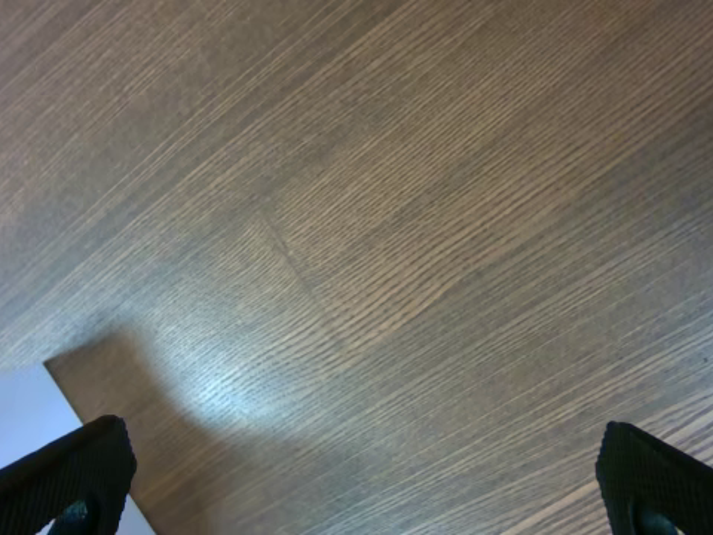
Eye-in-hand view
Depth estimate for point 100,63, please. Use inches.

12.0 inches

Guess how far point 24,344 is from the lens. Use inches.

12.6 inches

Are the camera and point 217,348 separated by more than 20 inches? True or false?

false

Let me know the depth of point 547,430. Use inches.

9.8 inches

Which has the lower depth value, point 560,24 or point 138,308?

point 560,24

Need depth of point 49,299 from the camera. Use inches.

12.4 inches

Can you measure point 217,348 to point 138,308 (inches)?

2.3 inches

